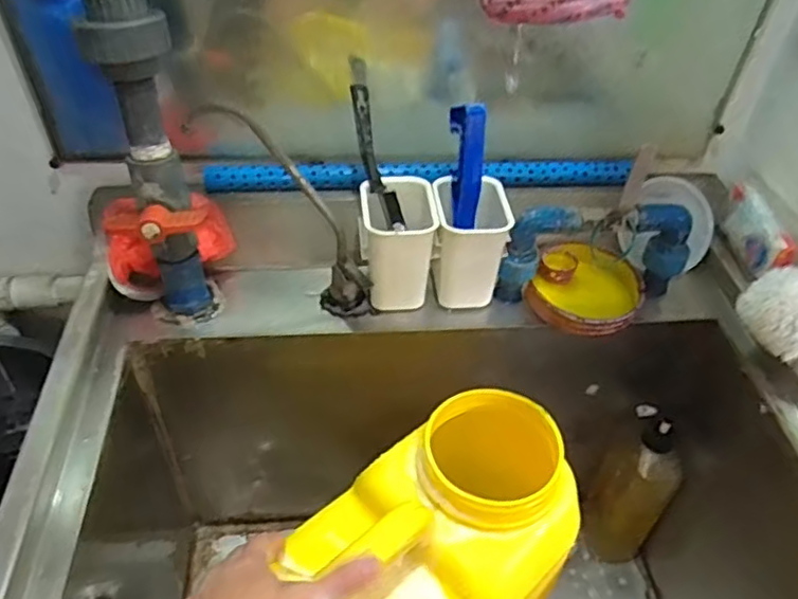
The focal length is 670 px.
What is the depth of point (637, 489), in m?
0.83
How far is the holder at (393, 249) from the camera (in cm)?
68.3
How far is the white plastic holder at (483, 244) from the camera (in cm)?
68.9
